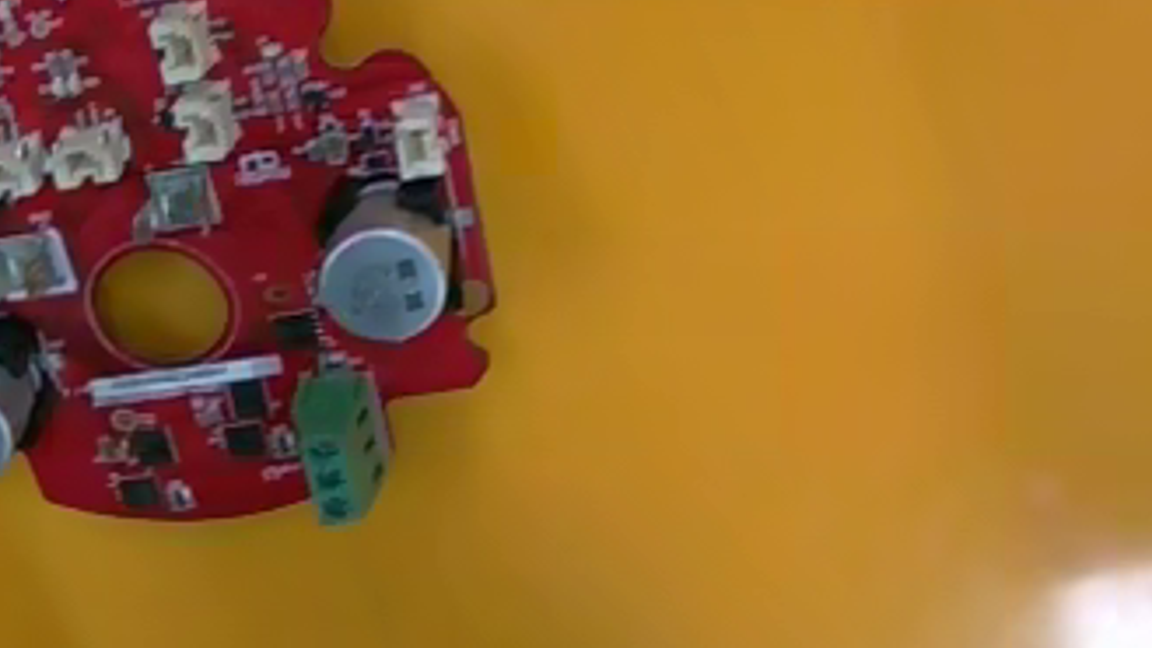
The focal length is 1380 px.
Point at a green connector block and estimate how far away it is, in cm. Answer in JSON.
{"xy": [341, 429], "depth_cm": 18.4}
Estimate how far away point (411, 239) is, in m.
0.166
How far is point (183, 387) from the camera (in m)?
0.195
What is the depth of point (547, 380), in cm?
19.9
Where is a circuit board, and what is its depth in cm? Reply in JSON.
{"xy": [19, 127], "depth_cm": 17.7}
